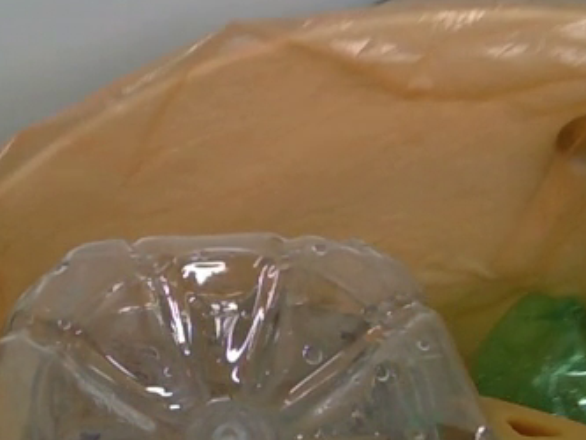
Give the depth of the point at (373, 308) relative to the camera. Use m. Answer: 0.087 m or so.
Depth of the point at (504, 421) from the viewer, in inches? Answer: It's about 3.4 in away.
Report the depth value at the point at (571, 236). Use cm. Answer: It's about 20.8 cm away.
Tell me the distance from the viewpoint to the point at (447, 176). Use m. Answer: Depth: 0.206 m.
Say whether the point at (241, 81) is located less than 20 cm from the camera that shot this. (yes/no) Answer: Yes
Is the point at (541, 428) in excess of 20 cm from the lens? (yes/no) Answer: No
